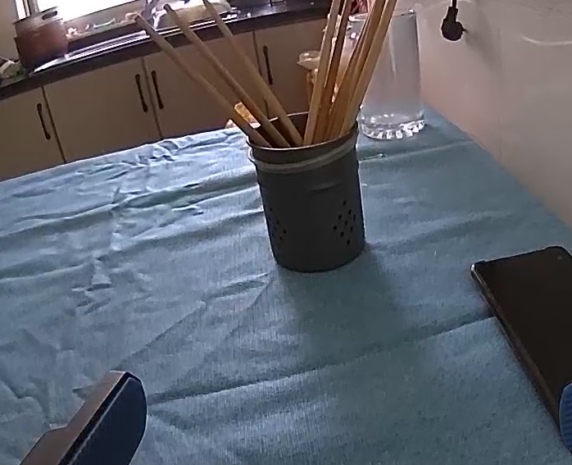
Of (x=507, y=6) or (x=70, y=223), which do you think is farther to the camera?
(x=507, y=6)

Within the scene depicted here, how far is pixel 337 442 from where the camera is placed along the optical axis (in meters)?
0.241

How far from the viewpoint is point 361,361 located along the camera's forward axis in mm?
289

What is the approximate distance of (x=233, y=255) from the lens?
418 millimetres

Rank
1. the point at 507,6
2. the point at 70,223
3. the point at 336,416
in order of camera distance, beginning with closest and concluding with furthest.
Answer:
the point at 336,416 < the point at 70,223 < the point at 507,6

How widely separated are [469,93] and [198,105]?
102.3 cm

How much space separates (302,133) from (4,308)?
305mm

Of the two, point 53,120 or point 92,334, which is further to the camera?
point 53,120

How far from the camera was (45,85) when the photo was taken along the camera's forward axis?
1516 mm

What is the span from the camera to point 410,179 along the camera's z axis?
0.487m

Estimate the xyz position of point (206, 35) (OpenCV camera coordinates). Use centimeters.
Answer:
(-26.4, -62.0, 150.6)

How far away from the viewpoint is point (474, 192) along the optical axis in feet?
1.451

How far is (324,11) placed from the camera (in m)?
1.484

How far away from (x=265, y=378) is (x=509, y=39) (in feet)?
1.873

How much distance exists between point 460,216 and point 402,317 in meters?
0.139

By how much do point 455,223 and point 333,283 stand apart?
0.401 ft

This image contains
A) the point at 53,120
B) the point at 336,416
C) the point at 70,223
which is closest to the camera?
the point at 336,416

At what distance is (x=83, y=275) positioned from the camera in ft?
1.405

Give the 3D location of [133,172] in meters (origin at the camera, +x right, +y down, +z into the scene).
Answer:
(-0.200, -0.077, 0.632)

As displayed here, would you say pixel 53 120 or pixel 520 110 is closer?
pixel 520 110

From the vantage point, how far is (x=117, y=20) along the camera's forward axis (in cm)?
198.5

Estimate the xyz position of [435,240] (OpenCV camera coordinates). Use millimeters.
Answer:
(118, 7, 385)

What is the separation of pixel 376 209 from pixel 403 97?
7.94 inches
